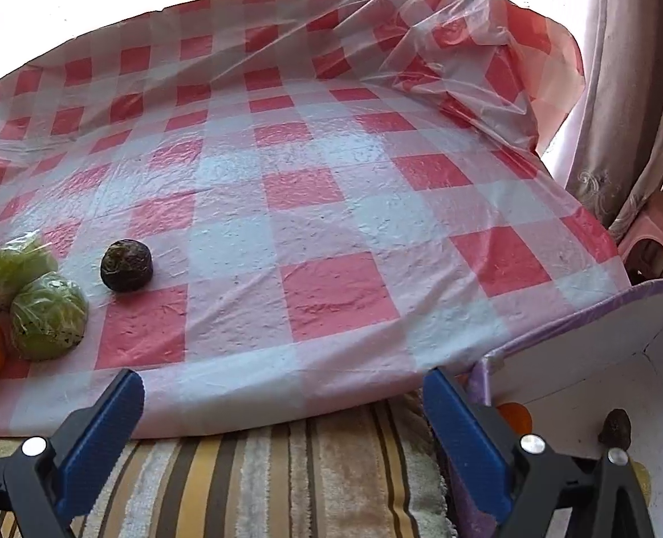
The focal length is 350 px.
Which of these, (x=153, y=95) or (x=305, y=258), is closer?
(x=305, y=258)

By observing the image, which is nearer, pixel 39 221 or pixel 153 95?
pixel 39 221

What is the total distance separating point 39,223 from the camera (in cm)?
26.1

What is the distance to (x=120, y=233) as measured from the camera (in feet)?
0.787

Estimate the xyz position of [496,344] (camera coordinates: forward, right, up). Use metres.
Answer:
(0.167, 0.087, -0.038)

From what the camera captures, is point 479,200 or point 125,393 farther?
point 479,200

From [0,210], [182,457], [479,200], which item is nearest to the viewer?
[182,457]

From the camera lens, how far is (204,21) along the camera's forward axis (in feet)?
1.547

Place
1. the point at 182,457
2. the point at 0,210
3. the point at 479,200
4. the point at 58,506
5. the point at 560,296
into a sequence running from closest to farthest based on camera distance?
1. the point at 58,506
2. the point at 182,457
3. the point at 560,296
4. the point at 479,200
5. the point at 0,210

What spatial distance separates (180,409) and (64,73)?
2.134 ft

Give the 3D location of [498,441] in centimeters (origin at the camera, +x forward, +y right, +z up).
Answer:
(7.1, 4.2, -4.1)

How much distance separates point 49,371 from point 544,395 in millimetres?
367

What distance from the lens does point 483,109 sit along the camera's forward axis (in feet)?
1.046

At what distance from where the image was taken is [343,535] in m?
0.107

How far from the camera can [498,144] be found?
1.067 ft

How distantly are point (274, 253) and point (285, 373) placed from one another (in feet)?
0.285

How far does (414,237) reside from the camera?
22.7 cm

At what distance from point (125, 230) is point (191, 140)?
0.162 m

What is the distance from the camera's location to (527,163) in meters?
0.292

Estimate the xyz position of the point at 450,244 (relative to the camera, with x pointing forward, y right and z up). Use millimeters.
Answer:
(221, 78, 16)

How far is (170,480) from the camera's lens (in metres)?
0.118

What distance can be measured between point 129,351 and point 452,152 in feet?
1.031

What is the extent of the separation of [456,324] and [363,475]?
0.090m
